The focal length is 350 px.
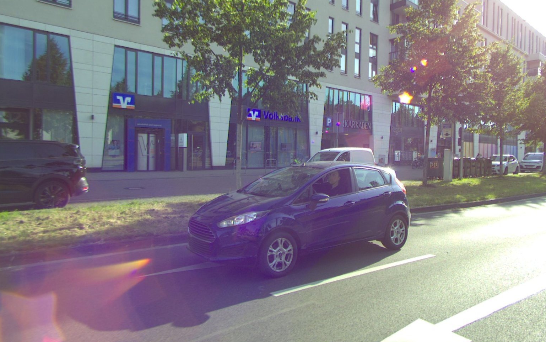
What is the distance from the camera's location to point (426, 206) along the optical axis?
10.5 metres

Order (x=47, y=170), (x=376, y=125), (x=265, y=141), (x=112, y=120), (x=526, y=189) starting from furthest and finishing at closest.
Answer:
(x=376, y=125) > (x=265, y=141) > (x=112, y=120) > (x=526, y=189) > (x=47, y=170)

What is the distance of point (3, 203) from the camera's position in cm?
811

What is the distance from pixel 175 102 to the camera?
22142 millimetres

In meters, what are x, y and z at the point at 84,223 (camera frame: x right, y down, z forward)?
(-3.56, 0.95, 6.83)

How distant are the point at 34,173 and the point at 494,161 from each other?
3057 cm

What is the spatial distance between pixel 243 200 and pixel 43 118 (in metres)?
17.3

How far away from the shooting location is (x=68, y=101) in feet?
61.0

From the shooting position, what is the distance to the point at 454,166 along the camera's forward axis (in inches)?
846

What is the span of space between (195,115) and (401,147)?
24.5 m

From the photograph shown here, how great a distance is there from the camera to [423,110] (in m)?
17.3

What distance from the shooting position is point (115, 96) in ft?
65.3

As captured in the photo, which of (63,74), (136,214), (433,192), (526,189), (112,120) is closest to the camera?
(136,214)

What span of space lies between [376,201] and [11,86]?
18.7m

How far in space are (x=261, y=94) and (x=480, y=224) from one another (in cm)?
629

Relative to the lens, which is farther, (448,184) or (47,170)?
(448,184)

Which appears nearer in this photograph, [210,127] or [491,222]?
[491,222]

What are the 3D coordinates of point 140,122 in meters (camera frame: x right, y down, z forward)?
(-7.67, -2.68, 20.60)

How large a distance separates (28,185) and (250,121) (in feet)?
60.4

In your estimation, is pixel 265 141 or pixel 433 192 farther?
pixel 265 141

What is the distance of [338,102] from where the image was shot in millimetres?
31468

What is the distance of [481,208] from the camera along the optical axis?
1122 cm

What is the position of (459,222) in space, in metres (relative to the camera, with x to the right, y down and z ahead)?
(4.54, 1.21, 8.48)
